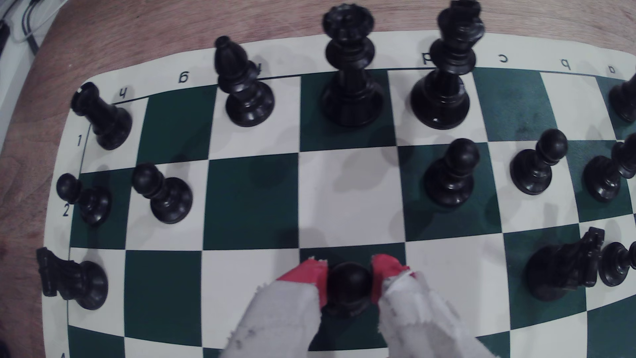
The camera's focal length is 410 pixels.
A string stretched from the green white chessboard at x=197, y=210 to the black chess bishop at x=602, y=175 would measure 163mm.
